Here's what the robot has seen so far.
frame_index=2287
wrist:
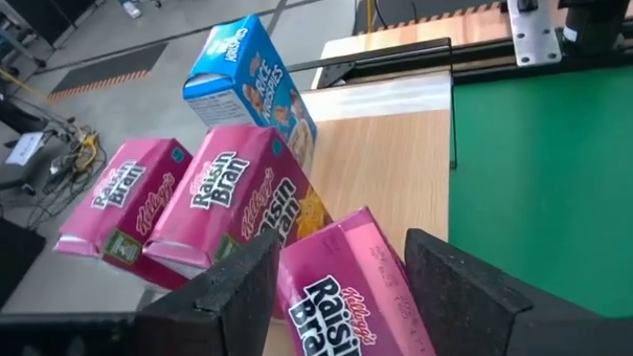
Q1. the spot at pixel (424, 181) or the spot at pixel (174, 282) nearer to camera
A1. The spot at pixel (174, 282)

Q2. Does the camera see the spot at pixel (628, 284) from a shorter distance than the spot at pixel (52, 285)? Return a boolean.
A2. True

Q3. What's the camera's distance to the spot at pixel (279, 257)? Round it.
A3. 10 centimetres

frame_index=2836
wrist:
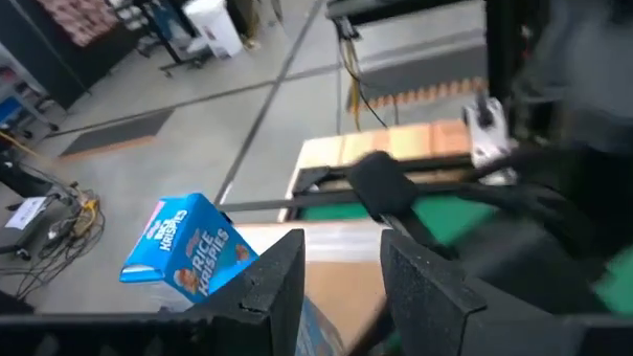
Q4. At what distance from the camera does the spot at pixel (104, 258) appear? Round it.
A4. 204 centimetres

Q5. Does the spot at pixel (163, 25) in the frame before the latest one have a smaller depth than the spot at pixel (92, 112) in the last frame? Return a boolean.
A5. True

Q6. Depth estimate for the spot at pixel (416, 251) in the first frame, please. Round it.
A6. 10 centimetres

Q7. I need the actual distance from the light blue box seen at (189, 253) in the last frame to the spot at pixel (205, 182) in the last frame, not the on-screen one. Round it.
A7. 208 centimetres

